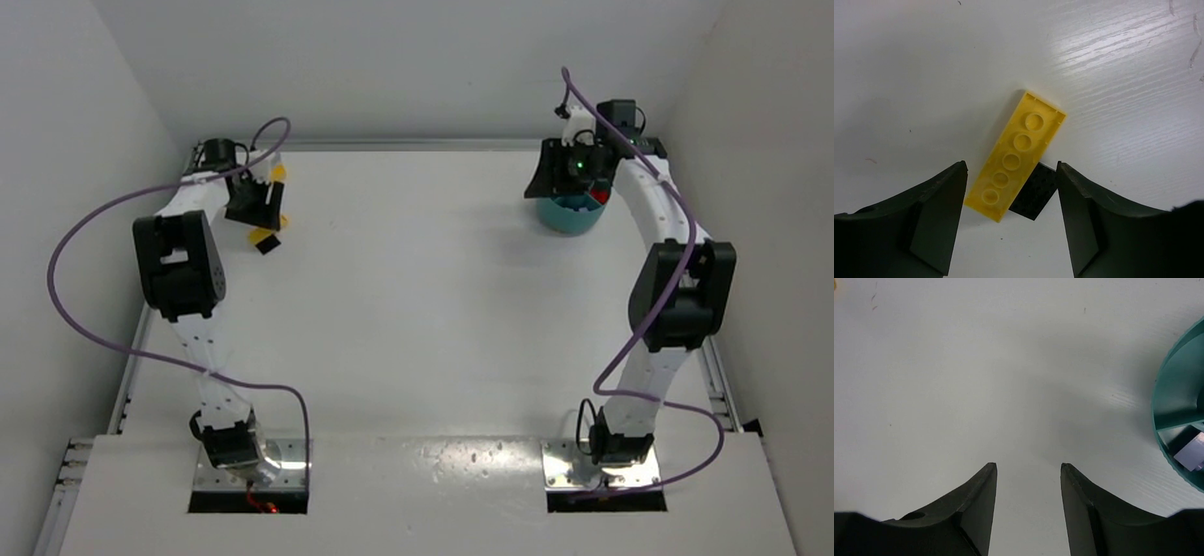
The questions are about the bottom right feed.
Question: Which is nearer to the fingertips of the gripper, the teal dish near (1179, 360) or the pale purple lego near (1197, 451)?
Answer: the pale purple lego

